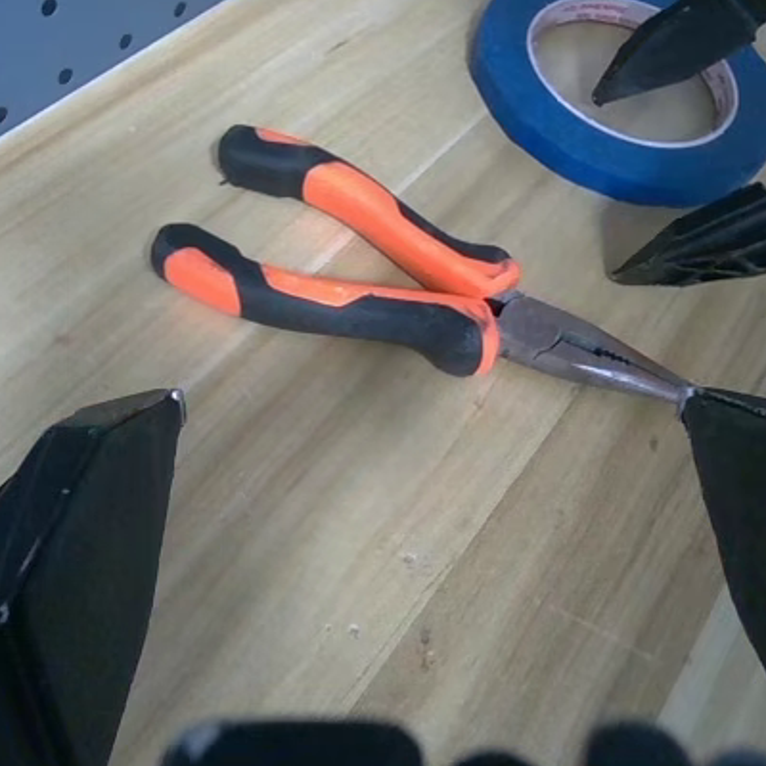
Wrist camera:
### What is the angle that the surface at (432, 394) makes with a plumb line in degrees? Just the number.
90

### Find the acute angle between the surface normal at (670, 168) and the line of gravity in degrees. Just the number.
5

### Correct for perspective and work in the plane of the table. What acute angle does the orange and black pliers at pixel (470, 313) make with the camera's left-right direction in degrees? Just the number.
24

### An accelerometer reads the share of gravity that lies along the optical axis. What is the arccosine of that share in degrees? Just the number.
28

